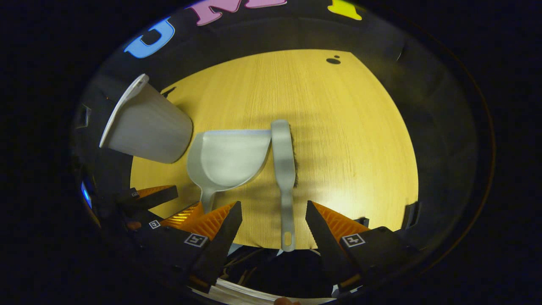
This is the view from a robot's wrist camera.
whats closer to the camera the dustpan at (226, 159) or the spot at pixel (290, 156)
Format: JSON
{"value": "spot at pixel (290, 156)"}
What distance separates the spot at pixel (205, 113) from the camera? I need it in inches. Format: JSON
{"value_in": 13.8}
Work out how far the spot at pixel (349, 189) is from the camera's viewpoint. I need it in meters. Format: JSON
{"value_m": 0.221}
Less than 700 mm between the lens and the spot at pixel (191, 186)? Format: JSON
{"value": true}
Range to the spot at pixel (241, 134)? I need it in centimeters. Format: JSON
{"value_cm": 29.2}
